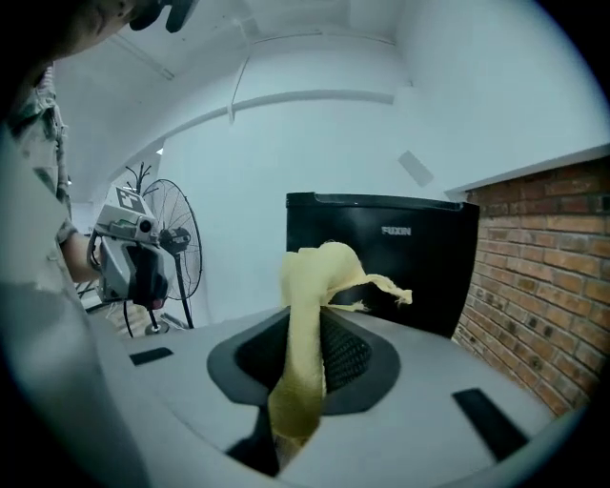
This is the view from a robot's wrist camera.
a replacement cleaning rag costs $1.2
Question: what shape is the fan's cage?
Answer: it's round.

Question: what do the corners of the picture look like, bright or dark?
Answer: dark, nearly black

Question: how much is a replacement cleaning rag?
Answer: it costs $1.2.

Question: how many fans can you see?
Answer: just one

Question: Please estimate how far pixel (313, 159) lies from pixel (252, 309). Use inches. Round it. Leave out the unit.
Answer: 45

